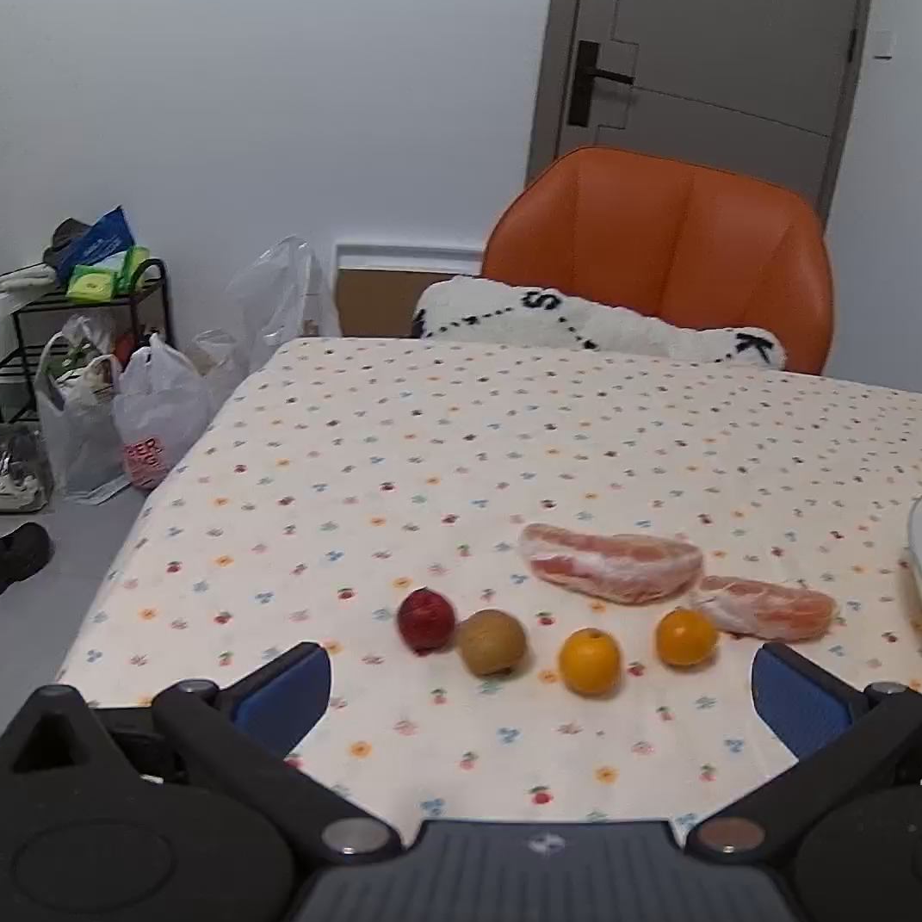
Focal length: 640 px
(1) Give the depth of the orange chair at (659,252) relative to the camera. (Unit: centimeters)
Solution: 84 centimeters.
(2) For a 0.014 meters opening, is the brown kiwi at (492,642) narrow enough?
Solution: Nope.
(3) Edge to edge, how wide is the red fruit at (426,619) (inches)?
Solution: 1 inch.
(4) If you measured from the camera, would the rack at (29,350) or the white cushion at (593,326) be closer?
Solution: The white cushion.
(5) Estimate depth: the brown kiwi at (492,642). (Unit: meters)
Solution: 0.24 meters.
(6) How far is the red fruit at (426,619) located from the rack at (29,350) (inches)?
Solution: 80 inches.
